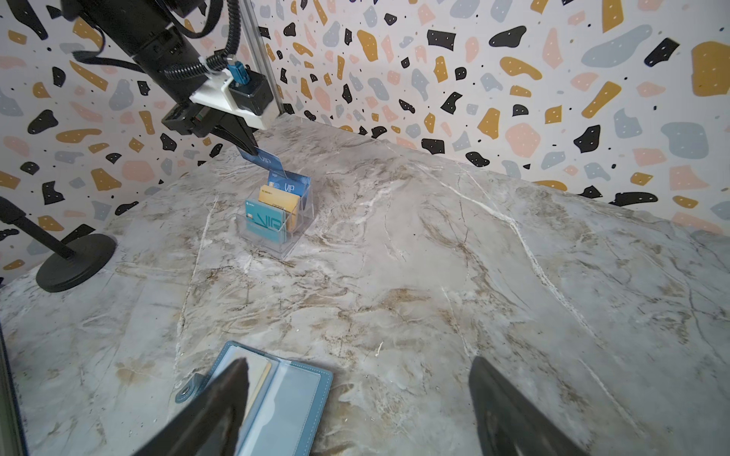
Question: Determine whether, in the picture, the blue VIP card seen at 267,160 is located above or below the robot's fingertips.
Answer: above

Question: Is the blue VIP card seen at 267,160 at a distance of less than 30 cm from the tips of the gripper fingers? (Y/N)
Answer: N

